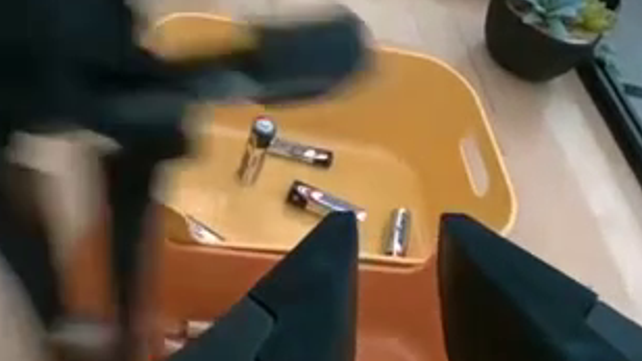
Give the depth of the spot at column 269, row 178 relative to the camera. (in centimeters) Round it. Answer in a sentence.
Measured from the camera, the spot at column 269, row 178 is 42 cm away.
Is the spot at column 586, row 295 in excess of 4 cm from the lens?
Yep.
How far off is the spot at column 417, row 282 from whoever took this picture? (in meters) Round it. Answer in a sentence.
Measured from the camera, the spot at column 417, row 282 is 0.34 m away.
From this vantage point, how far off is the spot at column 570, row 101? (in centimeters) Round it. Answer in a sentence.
The spot at column 570, row 101 is at a depth of 58 cm.
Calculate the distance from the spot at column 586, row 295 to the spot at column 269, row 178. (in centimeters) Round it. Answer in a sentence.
The spot at column 269, row 178 lies at a distance from the spot at column 586, row 295 of about 35 cm.
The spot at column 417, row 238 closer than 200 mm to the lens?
Nope.
